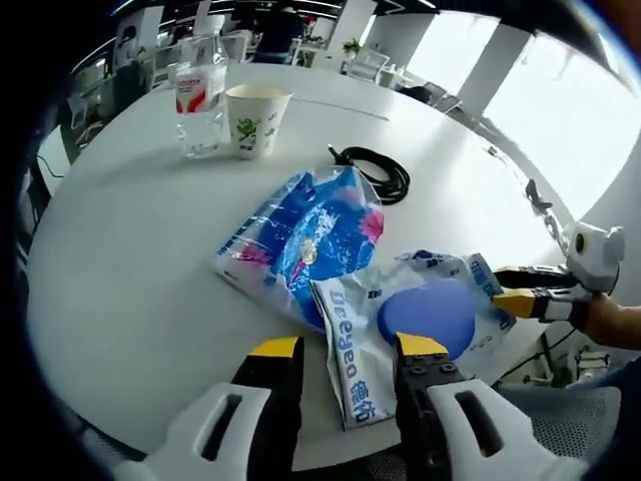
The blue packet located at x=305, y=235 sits 152mm from the camera.
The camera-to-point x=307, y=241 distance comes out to 156mm.
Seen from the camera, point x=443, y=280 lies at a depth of 191mm.
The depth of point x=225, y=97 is 157mm.
